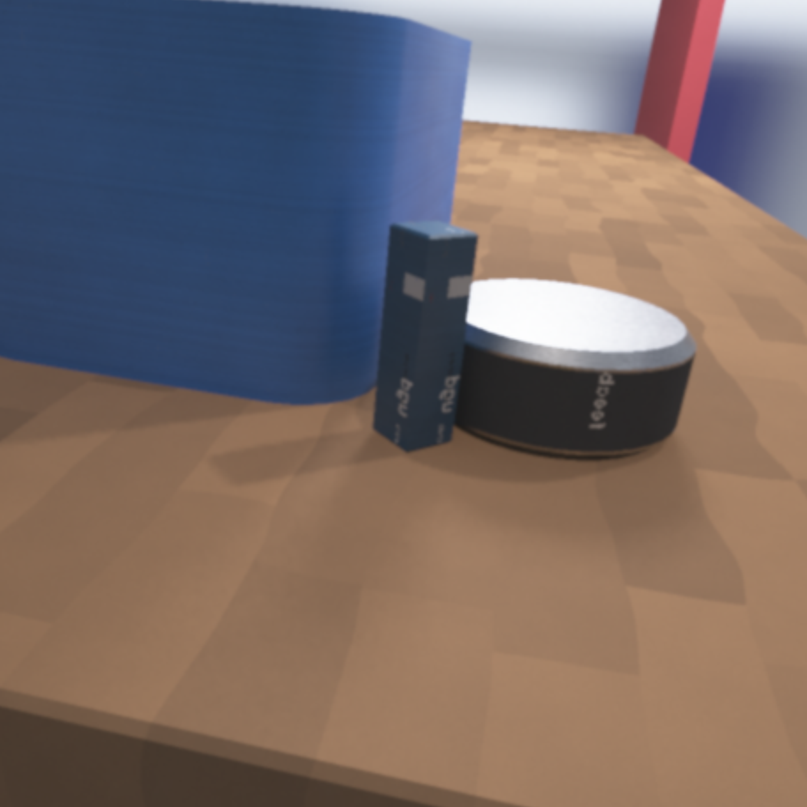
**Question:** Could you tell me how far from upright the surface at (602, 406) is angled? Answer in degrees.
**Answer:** Approx. 0 degrees.

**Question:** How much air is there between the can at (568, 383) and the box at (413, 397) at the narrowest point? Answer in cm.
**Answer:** Approx. 0.5 cm.

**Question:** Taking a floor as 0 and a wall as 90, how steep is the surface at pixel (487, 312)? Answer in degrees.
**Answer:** Approx. 0 degrees.

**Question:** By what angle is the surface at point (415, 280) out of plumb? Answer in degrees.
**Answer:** Approx. 0 degrees.

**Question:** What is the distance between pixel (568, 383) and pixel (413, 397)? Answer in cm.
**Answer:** Approx. 4.4 cm.

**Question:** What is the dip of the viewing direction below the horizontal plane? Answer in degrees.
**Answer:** Approx. 23 degrees.

